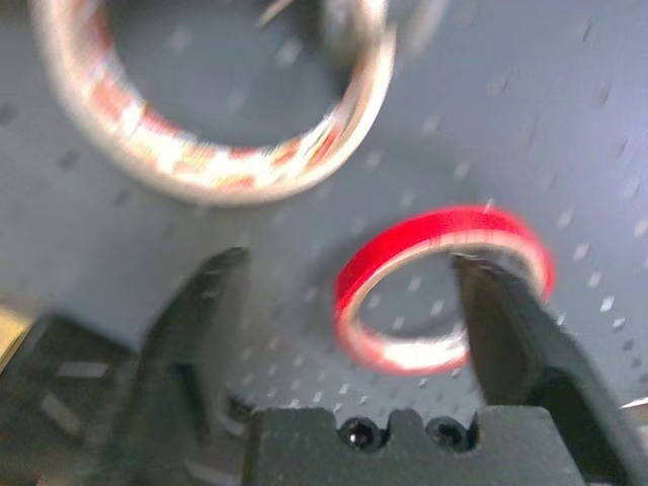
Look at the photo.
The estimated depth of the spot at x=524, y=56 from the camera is 5.4 inches.
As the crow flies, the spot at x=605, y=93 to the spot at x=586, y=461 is 5.1 inches.
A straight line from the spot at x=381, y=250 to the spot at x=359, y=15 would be 3.7 inches long.
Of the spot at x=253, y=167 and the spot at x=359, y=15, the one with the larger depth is the spot at x=253, y=167.
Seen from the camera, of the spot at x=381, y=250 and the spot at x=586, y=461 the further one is the spot at x=381, y=250.
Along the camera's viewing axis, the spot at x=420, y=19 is 5.1 inches out.
